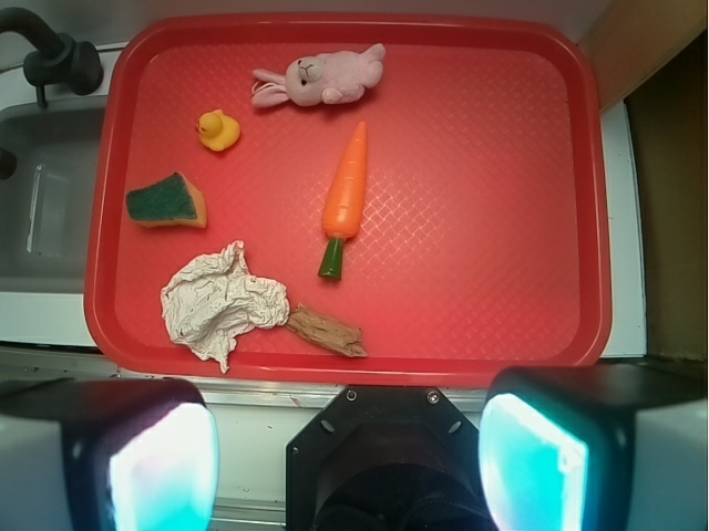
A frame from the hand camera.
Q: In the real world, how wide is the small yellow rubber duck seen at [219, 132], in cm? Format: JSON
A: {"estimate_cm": 3.1}
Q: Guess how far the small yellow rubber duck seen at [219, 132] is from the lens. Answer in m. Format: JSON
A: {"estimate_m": 0.290}
